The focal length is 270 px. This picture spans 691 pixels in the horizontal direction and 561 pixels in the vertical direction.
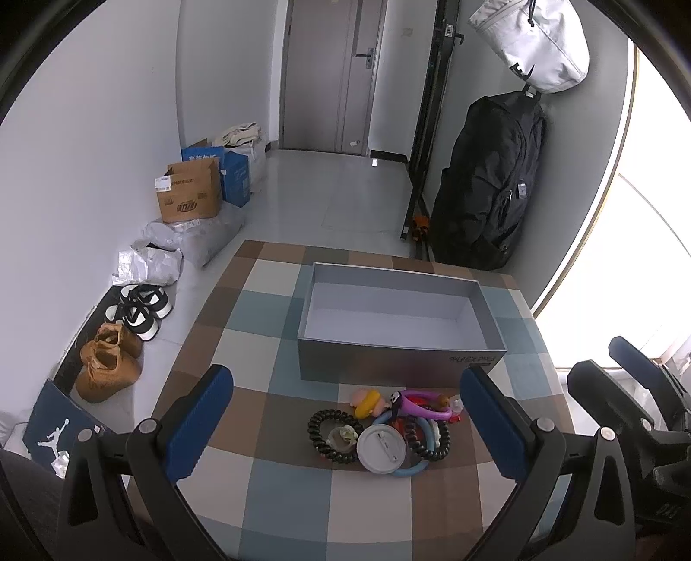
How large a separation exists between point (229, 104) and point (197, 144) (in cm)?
46.4

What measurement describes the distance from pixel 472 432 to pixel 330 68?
255.0 centimetres

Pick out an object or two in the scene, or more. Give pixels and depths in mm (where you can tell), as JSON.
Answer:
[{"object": "checked tablecloth", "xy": [281, 496], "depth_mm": 154}, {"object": "purple ring", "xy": [421, 403]}, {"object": "light blue ring", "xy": [410, 470]}, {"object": "yellow charm", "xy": [367, 401], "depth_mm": 200}, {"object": "white bag", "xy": [536, 39]}, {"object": "black backpack", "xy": [492, 181], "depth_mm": 421}]

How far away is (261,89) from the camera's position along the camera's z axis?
5.303 ft

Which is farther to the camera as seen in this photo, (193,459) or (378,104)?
(378,104)

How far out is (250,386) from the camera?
220mm

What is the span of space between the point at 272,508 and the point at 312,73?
261.6 cm

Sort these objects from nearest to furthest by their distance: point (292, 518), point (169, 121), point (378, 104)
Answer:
point (292, 518)
point (169, 121)
point (378, 104)

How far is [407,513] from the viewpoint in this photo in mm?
149

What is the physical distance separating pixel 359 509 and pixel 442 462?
0.261 feet

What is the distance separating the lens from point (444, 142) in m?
1.042

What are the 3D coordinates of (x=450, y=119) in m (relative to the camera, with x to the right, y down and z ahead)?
(0.482, -0.800, 0.954)

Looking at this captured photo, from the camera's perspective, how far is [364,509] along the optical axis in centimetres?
15.2

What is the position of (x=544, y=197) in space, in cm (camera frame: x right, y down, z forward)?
(40.1, -19.5, 39.8)

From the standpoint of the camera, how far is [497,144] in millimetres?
375

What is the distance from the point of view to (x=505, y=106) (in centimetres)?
35.5

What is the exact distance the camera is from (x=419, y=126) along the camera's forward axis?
1768mm

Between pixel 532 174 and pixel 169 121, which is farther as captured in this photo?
pixel 169 121
